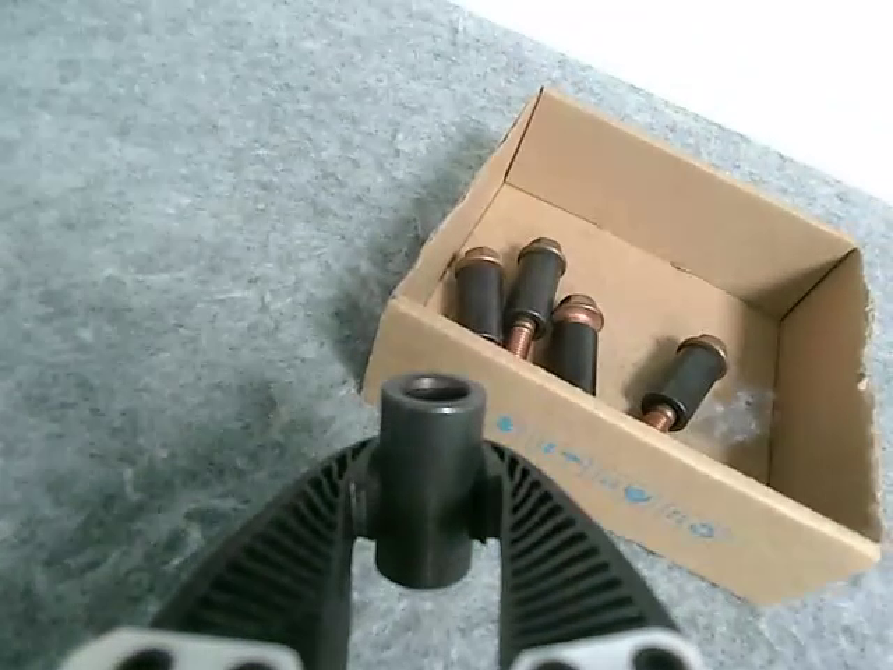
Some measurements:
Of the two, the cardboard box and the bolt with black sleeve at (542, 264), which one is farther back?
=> the cardboard box
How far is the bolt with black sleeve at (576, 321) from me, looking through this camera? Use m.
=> 0.239 m
